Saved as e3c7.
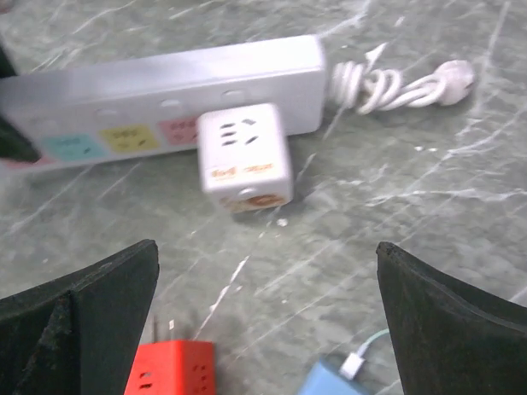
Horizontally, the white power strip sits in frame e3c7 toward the left.
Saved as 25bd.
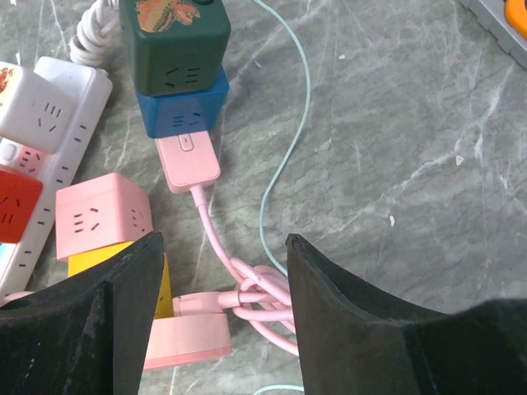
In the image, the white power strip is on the left.
